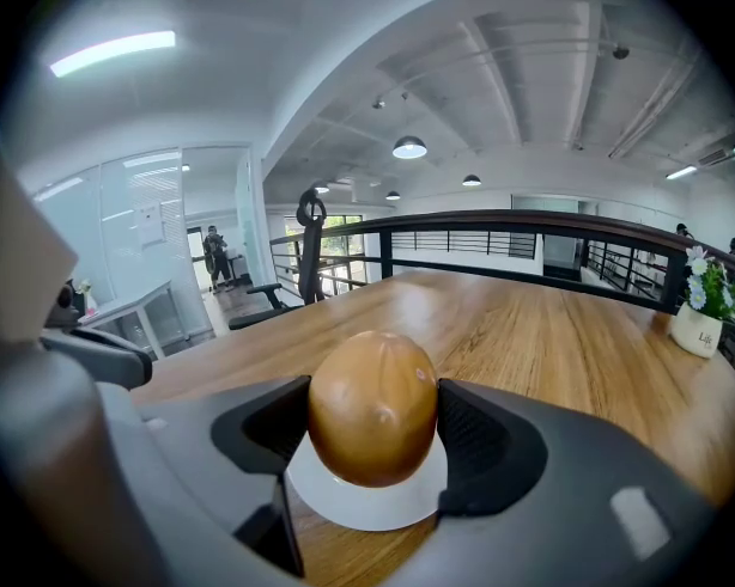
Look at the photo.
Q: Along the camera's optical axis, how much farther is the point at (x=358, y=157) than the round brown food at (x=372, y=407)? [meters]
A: 4.54 meters farther.
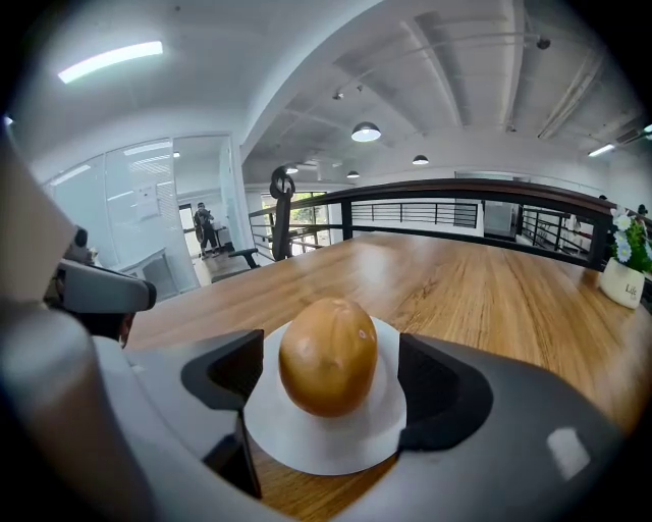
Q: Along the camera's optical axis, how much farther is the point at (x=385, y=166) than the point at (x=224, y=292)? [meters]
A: 5.08 meters farther.
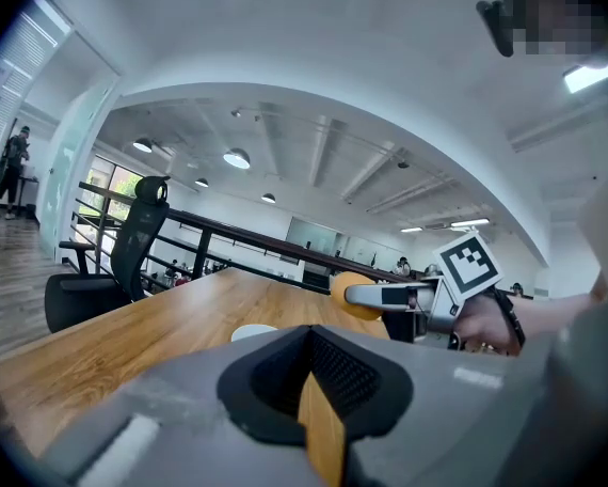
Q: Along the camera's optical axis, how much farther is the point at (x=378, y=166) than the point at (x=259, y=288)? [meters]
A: 2.78 meters farther.
